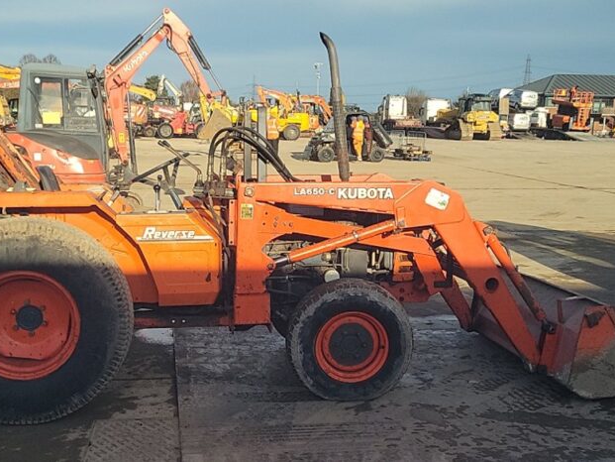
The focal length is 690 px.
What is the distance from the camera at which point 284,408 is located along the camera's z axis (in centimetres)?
413

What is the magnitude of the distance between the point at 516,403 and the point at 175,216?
2.43m

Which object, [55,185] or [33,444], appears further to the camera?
[55,185]

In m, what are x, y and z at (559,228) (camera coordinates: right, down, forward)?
(4.02, -0.04, 11.12)

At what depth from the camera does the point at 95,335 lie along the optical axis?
3.79 metres

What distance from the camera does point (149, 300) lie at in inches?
170

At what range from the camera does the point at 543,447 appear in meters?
3.76

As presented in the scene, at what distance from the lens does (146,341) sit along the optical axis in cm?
529

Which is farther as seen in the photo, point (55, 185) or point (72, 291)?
point (55, 185)

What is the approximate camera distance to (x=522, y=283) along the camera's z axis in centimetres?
448

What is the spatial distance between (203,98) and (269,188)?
24.9m

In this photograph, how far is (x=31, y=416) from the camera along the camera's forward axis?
374cm

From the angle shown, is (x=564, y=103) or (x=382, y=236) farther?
(x=564, y=103)

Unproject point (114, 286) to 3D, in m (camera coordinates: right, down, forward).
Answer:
(-1.07, 0.30, 3.80)

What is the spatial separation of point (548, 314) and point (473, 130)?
124 ft

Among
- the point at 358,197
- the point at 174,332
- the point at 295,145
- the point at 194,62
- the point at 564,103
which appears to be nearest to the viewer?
the point at 358,197

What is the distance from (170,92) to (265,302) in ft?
141

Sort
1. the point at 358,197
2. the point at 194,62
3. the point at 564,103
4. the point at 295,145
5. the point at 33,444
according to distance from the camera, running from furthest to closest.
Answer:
1. the point at 564,103
2. the point at 295,145
3. the point at 194,62
4. the point at 358,197
5. the point at 33,444

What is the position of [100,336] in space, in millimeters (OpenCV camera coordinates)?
(-1147, 584, 3794)

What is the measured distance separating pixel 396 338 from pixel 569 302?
1389 millimetres

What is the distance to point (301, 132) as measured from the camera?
38.2 m

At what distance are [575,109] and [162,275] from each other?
48.9 m

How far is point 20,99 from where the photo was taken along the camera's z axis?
9.62 m
